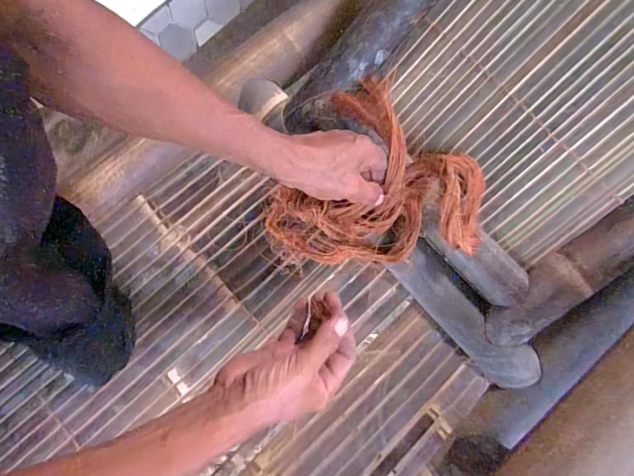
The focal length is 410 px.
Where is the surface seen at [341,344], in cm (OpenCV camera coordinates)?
(2.3, 9.9, 38.6)

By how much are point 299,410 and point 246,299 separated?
0.176 meters

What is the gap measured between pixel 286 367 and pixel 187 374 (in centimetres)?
18.8

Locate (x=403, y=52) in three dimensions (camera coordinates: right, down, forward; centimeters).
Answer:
(9.9, -21.2, 47.5)

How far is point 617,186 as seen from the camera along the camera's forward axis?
0.428m

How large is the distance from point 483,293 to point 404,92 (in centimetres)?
24.9

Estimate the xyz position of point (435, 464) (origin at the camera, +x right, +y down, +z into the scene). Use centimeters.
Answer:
(13.0, 24.7, 45.3)

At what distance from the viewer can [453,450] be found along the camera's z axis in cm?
45.3

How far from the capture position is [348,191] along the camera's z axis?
424mm

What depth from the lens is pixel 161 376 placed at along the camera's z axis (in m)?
0.475

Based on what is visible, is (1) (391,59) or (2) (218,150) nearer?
(2) (218,150)

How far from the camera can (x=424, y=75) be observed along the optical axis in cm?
47.4

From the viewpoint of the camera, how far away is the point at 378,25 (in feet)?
1.540

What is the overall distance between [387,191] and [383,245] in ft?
0.206

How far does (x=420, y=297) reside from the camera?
19.67 inches

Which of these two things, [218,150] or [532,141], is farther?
[532,141]

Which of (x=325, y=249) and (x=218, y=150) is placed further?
(x=325, y=249)

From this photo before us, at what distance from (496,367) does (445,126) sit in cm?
28.2

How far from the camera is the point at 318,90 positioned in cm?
50.1

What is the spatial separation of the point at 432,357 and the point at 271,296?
0.204 meters

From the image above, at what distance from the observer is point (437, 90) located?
47.6 centimetres

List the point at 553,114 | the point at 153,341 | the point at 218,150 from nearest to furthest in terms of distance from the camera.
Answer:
1. the point at 218,150
2. the point at 553,114
3. the point at 153,341

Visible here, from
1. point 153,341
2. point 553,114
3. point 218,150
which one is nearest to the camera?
point 218,150
